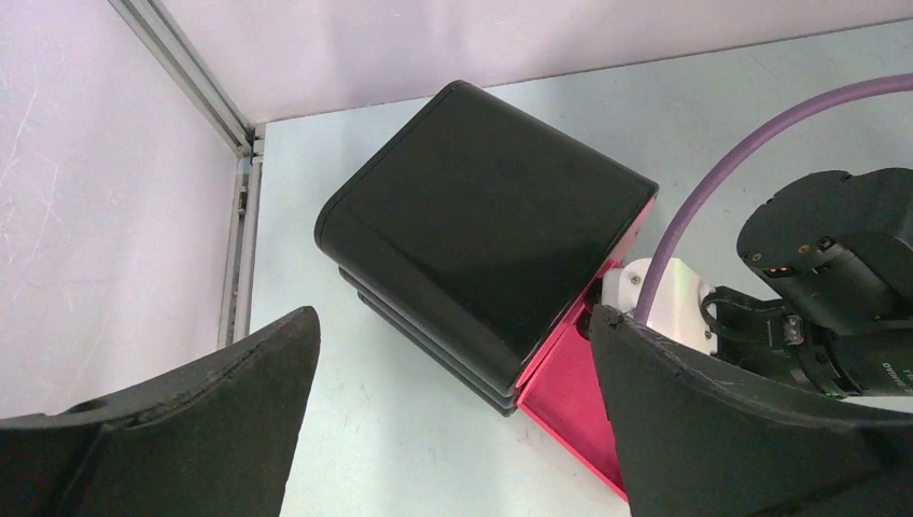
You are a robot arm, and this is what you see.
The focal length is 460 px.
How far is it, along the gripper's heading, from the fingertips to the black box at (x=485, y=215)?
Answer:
16.0 centimeters from the fingertips.
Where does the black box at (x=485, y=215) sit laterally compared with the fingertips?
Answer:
Roughly 2.1 centimeters right.
